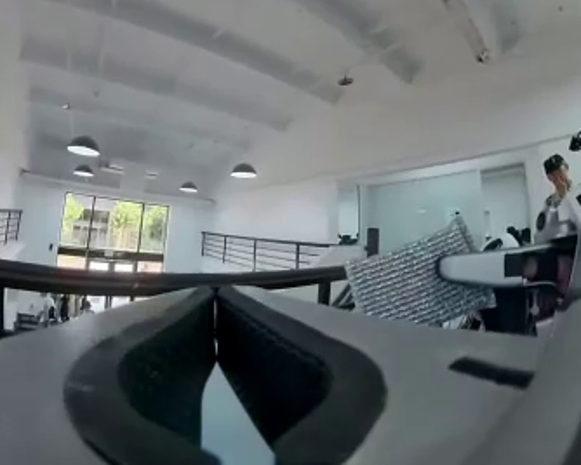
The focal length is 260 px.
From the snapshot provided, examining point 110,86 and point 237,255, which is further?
point 237,255

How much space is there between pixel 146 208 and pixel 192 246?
1578mm

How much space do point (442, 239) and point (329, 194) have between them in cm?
539.1

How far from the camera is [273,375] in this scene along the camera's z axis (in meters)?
0.087

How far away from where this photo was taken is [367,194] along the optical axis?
6.610m

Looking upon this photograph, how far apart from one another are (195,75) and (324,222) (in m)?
3.812

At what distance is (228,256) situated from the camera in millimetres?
6653

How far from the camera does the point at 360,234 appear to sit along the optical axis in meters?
6.416

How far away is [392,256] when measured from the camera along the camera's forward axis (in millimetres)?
273

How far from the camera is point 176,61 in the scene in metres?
3.200

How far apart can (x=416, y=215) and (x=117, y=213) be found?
7.041 metres

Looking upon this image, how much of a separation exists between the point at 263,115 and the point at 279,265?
329.0cm

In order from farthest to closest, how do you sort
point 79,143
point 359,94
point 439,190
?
point 439,190 > point 359,94 > point 79,143

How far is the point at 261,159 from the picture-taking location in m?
6.198

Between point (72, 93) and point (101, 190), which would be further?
point (101, 190)

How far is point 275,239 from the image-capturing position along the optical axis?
20.320 ft

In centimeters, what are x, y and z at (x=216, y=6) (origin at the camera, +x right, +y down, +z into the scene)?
(-75.3, -274.0, 236.1)

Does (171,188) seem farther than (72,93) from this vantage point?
Yes

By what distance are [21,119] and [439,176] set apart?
8871 mm

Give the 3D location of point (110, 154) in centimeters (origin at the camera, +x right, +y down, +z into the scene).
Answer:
(-425.5, -172.9, 509.6)

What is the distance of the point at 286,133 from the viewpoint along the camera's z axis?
574.0cm

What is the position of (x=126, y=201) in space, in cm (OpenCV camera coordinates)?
(-402.1, -62.3, 566.9)

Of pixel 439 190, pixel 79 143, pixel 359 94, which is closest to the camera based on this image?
pixel 79 143
